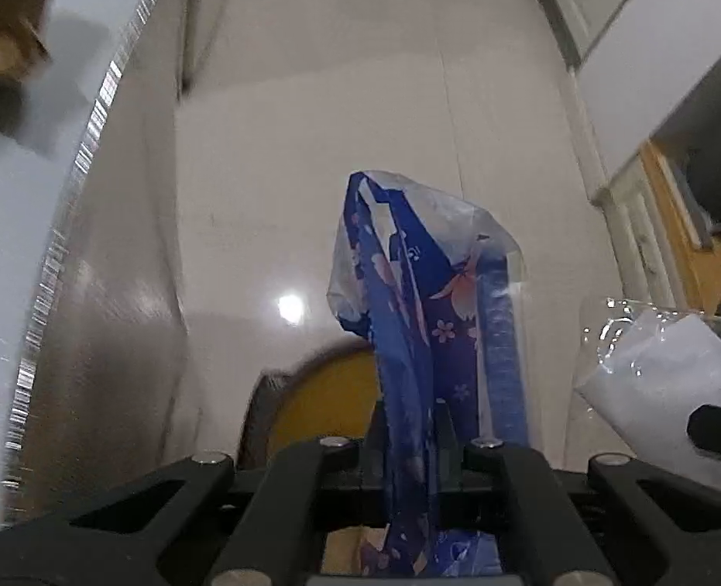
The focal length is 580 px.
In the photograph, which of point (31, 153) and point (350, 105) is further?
point (350, 105)

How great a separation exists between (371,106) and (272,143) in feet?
0.942

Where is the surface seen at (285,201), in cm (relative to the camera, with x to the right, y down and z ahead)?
(-15.6, -18.8, 117.8)

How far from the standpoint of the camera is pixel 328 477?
9.8 cm

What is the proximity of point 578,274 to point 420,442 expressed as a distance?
1268 millimetres

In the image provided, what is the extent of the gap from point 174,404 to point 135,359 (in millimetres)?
209

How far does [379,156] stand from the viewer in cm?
129.7

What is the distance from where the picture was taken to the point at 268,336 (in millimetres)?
1034

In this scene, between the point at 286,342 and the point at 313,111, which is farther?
the point at 313,111

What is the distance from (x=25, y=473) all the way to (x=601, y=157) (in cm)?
149.5

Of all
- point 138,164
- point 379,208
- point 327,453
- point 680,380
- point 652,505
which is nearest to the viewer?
point 652,505

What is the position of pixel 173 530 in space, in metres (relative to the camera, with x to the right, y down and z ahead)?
(-0.027, 0.034, 0.075)

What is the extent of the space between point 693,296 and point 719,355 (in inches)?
38.10

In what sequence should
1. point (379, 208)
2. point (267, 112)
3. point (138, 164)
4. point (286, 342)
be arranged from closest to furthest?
point (379, 208) → point (138, 164) → point (286, 342) → point (267, 112)

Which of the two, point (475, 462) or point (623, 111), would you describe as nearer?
point (475, 462)

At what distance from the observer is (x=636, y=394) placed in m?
0.233

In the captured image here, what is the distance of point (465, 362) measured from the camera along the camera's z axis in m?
0.148

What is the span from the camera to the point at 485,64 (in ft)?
5.165

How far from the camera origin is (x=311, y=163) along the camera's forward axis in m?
1.238

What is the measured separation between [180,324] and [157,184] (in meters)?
0.212

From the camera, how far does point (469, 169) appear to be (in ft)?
4.422

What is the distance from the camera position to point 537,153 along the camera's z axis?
144.5 centimetres

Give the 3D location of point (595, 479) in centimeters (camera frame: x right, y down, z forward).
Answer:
(4.0, 3.3, 9.0)
